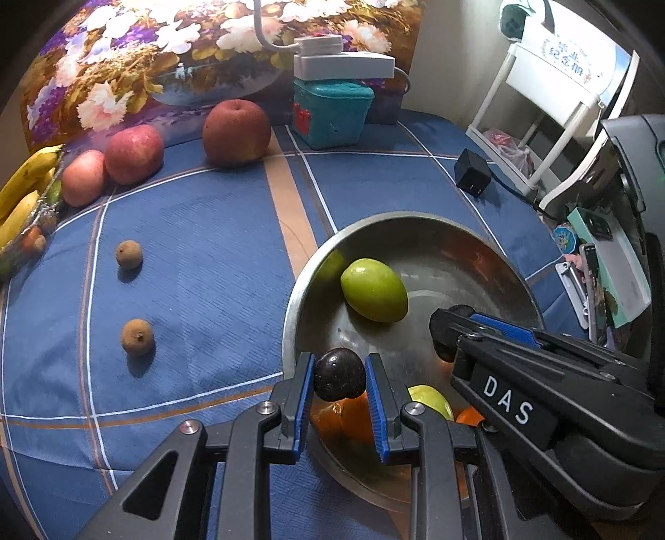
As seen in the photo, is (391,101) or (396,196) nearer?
(396,196)

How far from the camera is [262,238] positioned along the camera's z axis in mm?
206

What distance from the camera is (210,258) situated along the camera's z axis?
189mm

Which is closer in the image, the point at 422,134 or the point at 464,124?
the point at 422,134

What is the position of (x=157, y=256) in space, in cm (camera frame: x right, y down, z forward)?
(-15.5, -3.2, 18.0)

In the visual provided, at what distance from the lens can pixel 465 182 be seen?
0.29m

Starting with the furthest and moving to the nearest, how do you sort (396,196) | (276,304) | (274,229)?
(396,196) > (274,229) > (276,304)

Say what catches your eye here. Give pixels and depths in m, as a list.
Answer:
- dark plum [340, 374]: 0.111 m

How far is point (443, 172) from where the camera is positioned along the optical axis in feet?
1.03

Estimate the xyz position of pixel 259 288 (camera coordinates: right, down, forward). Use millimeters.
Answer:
(-58, -3, 186)

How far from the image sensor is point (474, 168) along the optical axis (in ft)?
0.89

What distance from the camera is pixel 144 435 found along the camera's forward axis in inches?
4.70

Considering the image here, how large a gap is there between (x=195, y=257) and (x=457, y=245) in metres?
0.23

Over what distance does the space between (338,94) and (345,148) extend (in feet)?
0.26

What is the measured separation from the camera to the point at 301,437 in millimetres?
72

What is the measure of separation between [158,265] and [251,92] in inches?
9.80

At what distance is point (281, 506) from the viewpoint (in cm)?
12.0

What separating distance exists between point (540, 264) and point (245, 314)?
377mm
